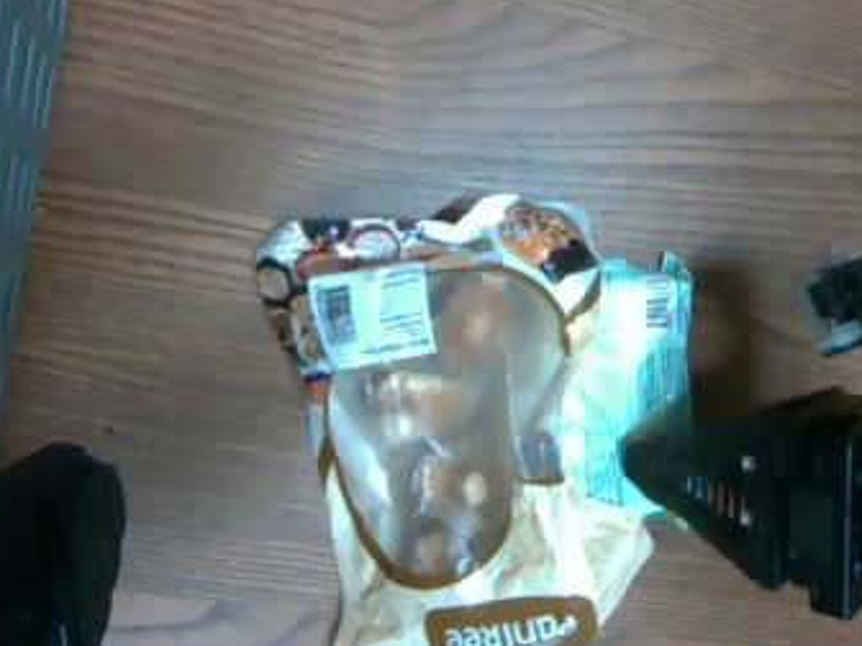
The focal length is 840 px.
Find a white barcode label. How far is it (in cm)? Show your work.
Location: (370, 316)
Endpoints: (316, 325), (427, 306)
Apparent span = √((427 - 316)² + (325 - 306)²) = 113 px
Actual span ≈ 4.7 cm
Distance from the camera = focal length · actual span / apparent span = 840 · 4.7 / 113 = 34.9 cm
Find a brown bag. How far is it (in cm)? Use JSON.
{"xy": [439, 431], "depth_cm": 37.2}
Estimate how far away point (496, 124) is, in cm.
39.2
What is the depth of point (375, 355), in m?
0.34
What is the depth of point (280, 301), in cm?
35.7
